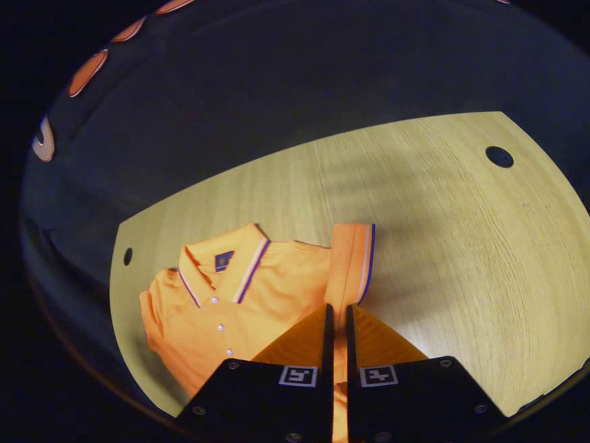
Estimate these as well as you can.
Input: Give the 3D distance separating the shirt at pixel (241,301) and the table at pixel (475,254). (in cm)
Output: 31.1cm
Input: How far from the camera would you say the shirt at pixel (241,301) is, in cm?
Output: 27.2cm
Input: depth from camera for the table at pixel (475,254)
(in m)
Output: 0.186m
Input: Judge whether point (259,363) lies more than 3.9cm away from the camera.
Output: Yes
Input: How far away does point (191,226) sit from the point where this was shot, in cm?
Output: 38.3cm
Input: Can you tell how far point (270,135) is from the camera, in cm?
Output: 34.5cm
